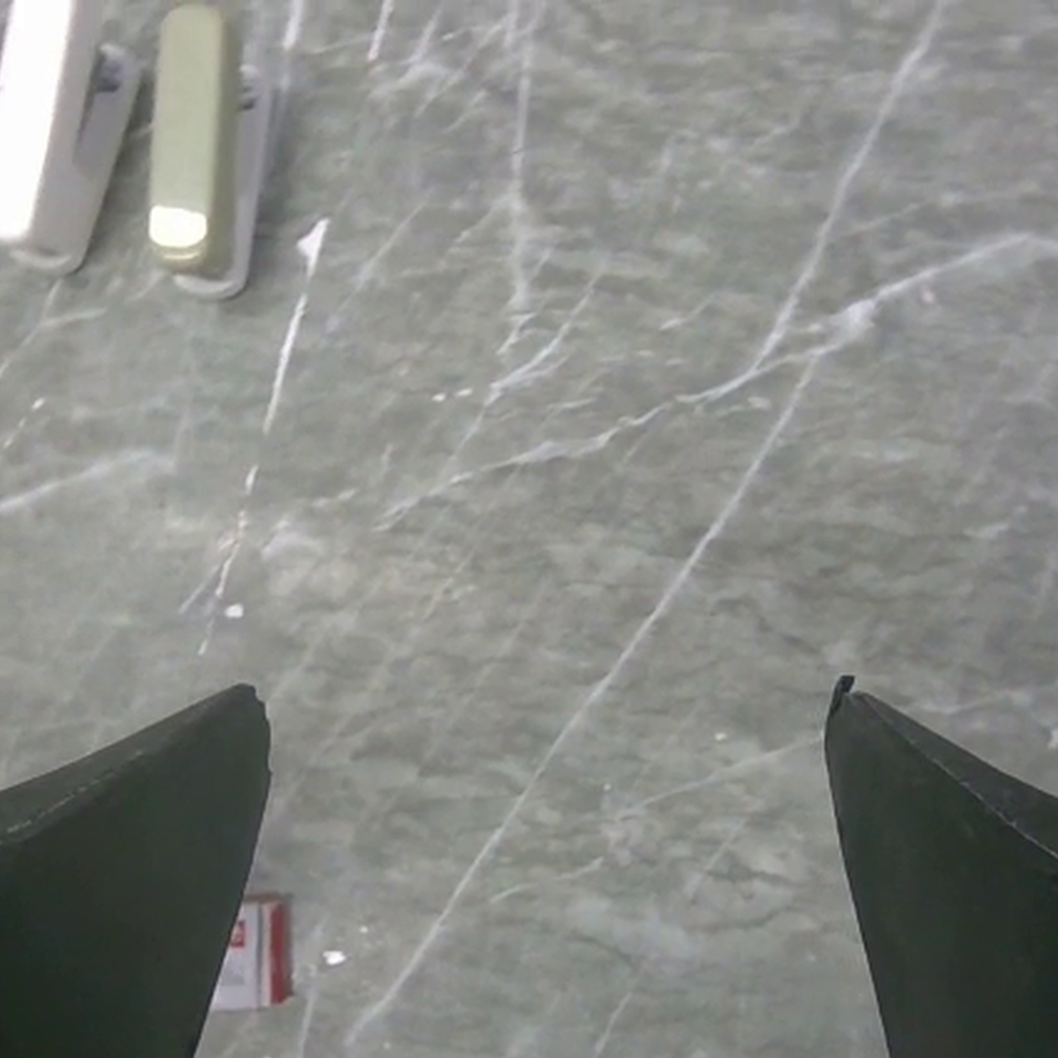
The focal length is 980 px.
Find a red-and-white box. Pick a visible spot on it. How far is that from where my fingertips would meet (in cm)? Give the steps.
Where the fingertips would meet: at (544, 712), depth ≈ 14.9 cm
Red-and-white box: at (254, 979), depth ≈ 36.6 cm
Forward = object depth − fingertip depth = 36.6 − 14.9 = 21.7 cm
Right of the fingertips ≈ -11.7 cm
Down from the fingertips ≈ 12.8 cm
Total distance = √(forward² + right² + down²) = √(21.7² + (-11.7)² + 12.8²) = 27.8 cm
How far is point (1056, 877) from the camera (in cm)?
7.9
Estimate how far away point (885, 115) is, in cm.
41.7
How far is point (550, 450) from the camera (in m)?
0.40
